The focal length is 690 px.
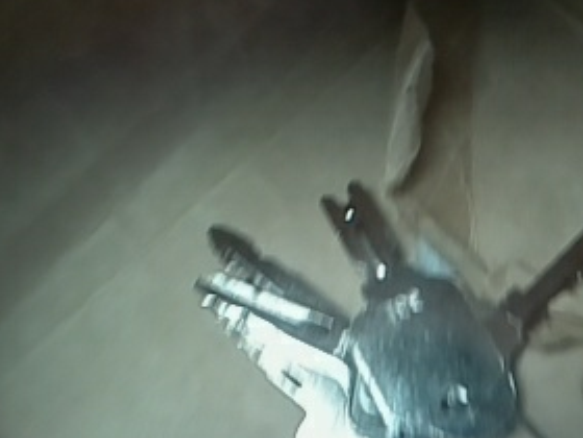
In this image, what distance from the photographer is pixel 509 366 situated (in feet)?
0.409

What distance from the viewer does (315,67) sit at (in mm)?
152

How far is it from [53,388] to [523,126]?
4.36 inches

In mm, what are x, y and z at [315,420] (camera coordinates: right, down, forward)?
(5, 38, 129)

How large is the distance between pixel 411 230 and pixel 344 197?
0.053 ft

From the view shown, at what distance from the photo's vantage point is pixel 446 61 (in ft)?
0.469

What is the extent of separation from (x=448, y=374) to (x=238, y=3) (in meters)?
0.088

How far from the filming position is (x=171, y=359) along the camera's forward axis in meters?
0.140

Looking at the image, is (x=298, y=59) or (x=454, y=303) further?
(x=298, y=59)

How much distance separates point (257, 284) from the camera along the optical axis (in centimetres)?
14.1

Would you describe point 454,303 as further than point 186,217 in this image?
No

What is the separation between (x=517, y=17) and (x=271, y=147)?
56 mm

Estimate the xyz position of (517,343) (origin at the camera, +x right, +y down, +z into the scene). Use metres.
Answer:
(0.042, 0.023, 0.126)

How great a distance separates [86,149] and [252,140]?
0.117 feet

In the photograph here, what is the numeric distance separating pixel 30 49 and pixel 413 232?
0.083m

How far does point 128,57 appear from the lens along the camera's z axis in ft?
0.480

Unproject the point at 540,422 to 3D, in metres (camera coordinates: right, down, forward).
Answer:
(0.046, 0.037, 0.123)

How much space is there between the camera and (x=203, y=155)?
15.1 cm

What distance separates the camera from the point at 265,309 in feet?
0.455

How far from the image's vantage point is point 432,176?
13.7 cm
